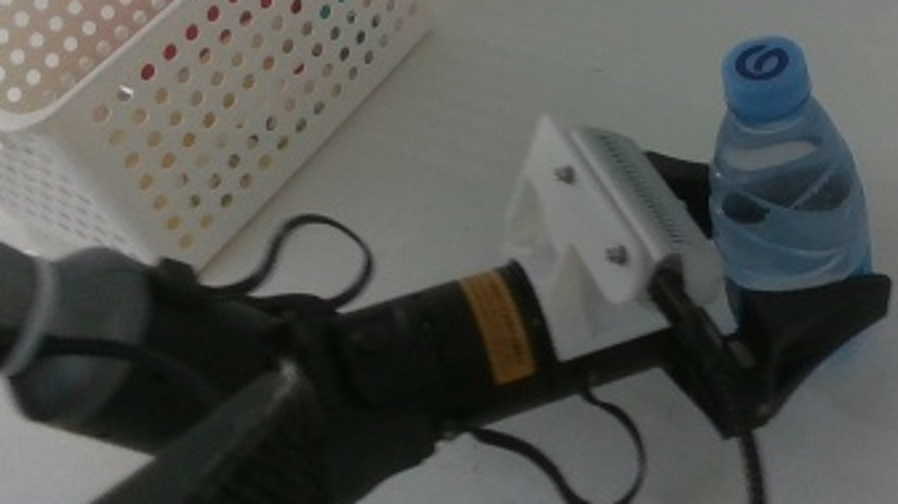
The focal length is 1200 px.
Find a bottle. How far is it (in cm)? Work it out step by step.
Location: (790, 214)
Endpoints: (712, 174), (849, 152)
Size in the image = √((849 - 712)² + (174 - 152)²) = 139 px
True size ≈ 5.3 cm
Depth = focal length · true size / size in the image = 1200 · 5.3 / 139 = 45.8 cm
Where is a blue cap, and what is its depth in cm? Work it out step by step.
Location: (766, 73)
Endpoints: (755, 38), (775, 118)
Size in the image = √((775 - 755)² + (118 - 38)²) = 82 px
True size ≈ 3.1 cm
Depth = focal length · true size / size in the image = 1200 · 3.1 / 82 = 45.4 cm
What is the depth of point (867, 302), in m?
0.482
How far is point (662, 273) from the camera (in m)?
0.406
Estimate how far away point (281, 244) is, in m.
0.654
